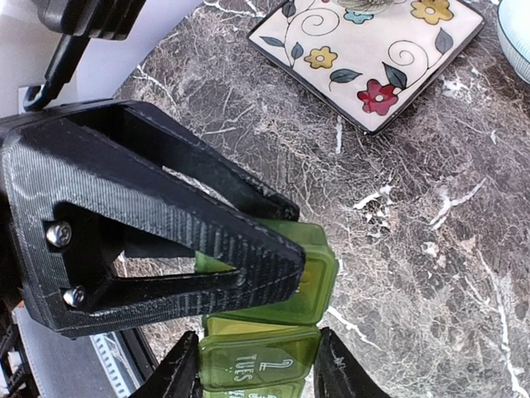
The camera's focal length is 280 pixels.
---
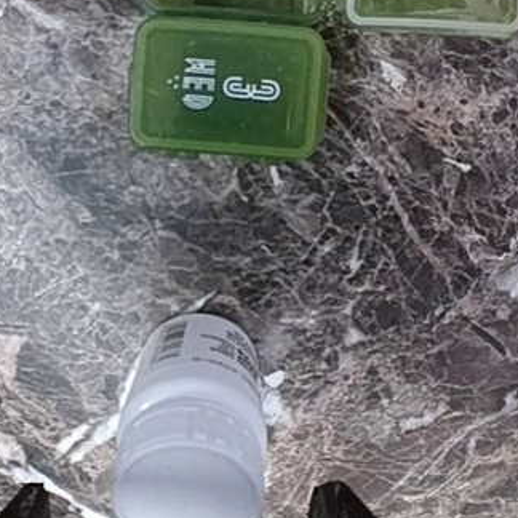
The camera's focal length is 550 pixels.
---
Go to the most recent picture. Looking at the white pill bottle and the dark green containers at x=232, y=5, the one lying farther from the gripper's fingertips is the dark green containers.
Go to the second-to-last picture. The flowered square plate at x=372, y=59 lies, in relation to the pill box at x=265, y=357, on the right side of it in the image.
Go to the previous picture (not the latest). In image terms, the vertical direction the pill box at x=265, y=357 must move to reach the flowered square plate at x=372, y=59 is up.
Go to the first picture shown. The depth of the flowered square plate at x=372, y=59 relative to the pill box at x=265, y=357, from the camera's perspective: farther.
